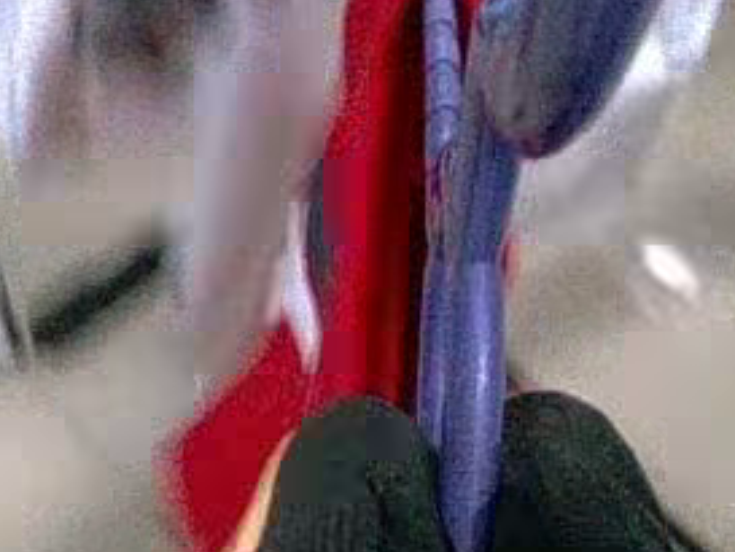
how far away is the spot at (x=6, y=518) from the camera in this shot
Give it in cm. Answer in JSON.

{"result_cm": 82.5}

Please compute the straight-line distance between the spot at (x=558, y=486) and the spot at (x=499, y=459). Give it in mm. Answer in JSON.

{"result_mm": 6}

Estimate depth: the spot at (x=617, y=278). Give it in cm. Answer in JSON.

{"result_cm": 101.1}

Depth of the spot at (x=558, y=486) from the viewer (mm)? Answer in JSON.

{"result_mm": 75}

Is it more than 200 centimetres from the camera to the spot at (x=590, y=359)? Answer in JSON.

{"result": false}

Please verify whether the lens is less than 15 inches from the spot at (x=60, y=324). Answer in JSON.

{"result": false}

